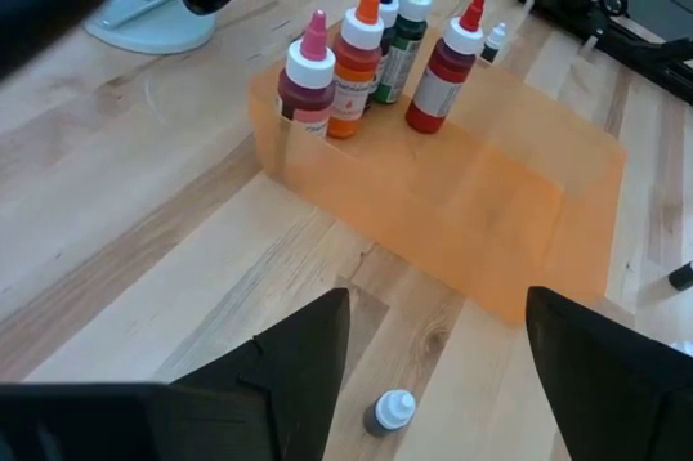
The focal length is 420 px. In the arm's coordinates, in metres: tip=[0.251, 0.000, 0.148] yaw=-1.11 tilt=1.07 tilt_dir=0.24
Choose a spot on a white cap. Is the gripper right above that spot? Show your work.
White cap: pixel (396, 403)
Spot straight below the gripper: (321, 440)
Error right in the picture ≈ 0.027 m
Error up in the picture ≈ 0.009 m
Picture right, in the arm's axes = (cos(yaw), sin(yaw)) = (cos(-1.11), sin(-1.11)) = (0.445, -0.896)
Picture up, in the arm's axes = (-sin(yaw), cos(yaw)) = (0.896, 0.445)
Move = error right × picture right + error up × picture up = 0.027 × (0.445, -0.896) + 0.009 × (0.896, 0.445) = (0.020, -0.020) m
Goal = tip + move = (0.251, 0.000) + (0.020, -0.020) = (0.271, -0.020) m
Length of the move = √(0.020² + (-0.020)²) = 0.028 m
Lined up (within 0.02 m)? 0.028 ≥ 0.02, so no
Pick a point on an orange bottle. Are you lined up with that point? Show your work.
Orange bottle: pixel (356, 47)
Spot straight below the gripper: (321, 440)
Error right in the picture ≈ -0.024 m, ignoring height (the point only appears right of the landing spot because of the viewpoint)
Error up in the picture ≈ 0.216 m
Picture right, in the arm's axes = (cos(yaw), sin(yaw)) = (cos(-1.11), sin(-1.11)) = (0.445, -0.896)
Picture up, in the arm's axes = (-sin(yaw), cos(yaw)) = (0.896, 0.445)
Move = error right × picture right + error up × picture up = -0.024 × (0.445, -0.896) + 0.216 × (0.896, 0.445) = (0.183, 0.118) m
Goal = tip + move = (0.251, 0.000) + (0.183, 0.118) = (0.434, 0.118) m
Length of the move = √(0.183² + 0.118²) = 0.218 m
Lined up (within 0.02 m)? 0.218 ≥ 0.02, so no
